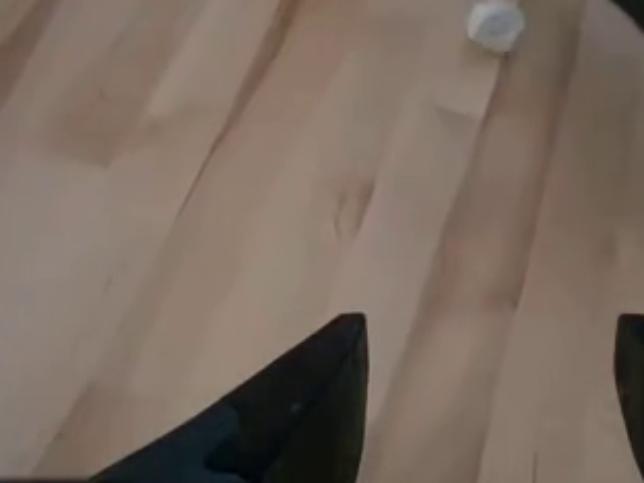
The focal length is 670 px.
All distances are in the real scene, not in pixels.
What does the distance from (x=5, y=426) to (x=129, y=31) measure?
0.23m

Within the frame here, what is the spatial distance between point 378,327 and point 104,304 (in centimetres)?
13.3

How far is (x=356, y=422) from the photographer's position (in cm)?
9.6

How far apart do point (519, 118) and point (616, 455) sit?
0.652ft

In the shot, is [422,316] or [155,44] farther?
[155,44]

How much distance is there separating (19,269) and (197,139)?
109 millimetres

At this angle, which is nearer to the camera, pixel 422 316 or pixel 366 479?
pixel 366 479

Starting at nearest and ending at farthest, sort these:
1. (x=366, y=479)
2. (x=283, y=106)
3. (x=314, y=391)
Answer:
1. (x=314, y=391)
2. (x=366, y=479)
3. (x=283, y=106)

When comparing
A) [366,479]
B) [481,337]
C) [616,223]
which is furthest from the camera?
[616,223]

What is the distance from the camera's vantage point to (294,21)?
0.42m

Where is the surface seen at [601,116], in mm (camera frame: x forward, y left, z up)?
(390, -172, 77)

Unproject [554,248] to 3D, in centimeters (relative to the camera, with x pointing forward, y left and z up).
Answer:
(35.3, -12.8, -0.4)

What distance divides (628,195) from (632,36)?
0.12 metres

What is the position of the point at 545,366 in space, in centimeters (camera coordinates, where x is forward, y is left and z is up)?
(32.5, -11.3, -6.3)

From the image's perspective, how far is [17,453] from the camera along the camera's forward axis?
1.043ft

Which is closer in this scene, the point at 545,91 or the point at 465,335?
the point at 465,335

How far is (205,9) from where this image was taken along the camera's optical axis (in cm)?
42.8

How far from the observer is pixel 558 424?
313 millimetres

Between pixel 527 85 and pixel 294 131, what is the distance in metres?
0.15

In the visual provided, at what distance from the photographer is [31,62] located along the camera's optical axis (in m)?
0.41

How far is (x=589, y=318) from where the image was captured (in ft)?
1.10

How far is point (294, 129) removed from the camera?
0.39 meters

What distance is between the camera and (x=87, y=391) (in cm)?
32.8
